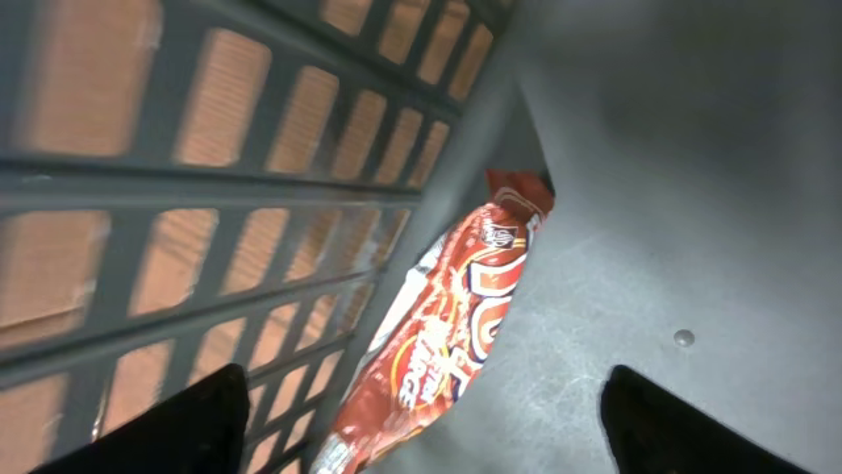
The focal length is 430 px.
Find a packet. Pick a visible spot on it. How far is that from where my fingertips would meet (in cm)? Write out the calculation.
Where the fingertips would meet: at (419, 388), depth ~ 9.5 cm
Packet: at (434, 337), depth ~ 17.4 cm
Forward = object depth - fingertip depth = 17.4 - 9.5 = 7.9 cm
Right of the fingertips ~ 0.6 cm
Down from the fingertips ~ 0.7 cm
Total distance = sqrt(forward**2 + right**2 + down**2) = sqrt(7.9**2 + 0.6**2 + 0.7**2) = 8.0 cm
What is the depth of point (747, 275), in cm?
14.6
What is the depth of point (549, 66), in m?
0.161
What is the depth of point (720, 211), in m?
0.147
